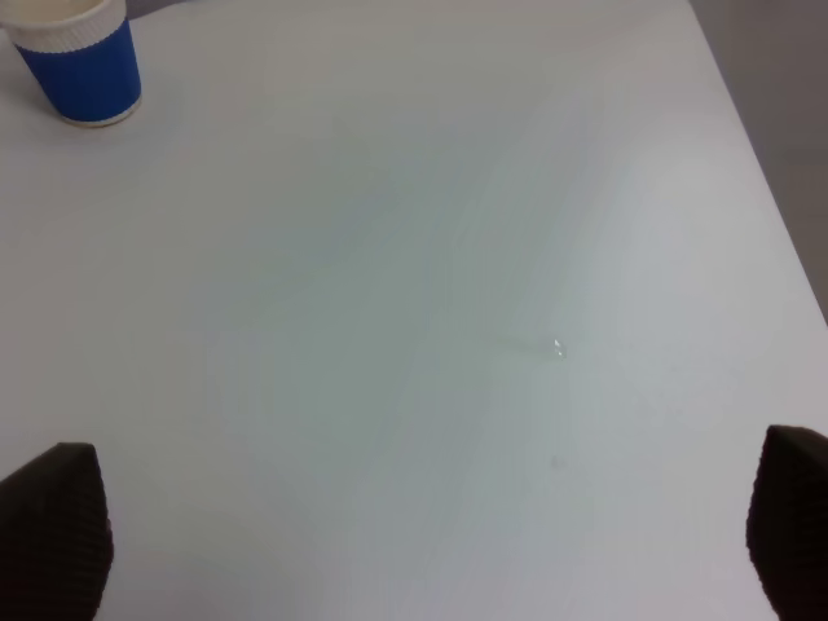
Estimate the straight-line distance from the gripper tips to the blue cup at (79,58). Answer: Distance from the claw tips to the blue cup at (79,58) is estimated at 441 millimeters.
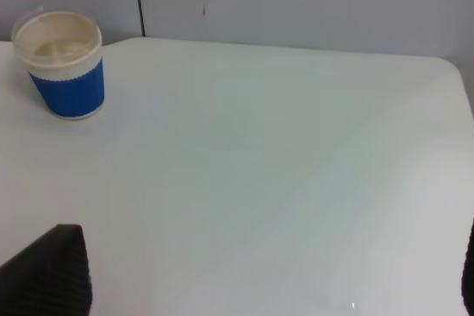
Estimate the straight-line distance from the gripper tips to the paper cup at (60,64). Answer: Distance from the claw tips to the paper cup at (60,64) is estimated at 406 millimeters.
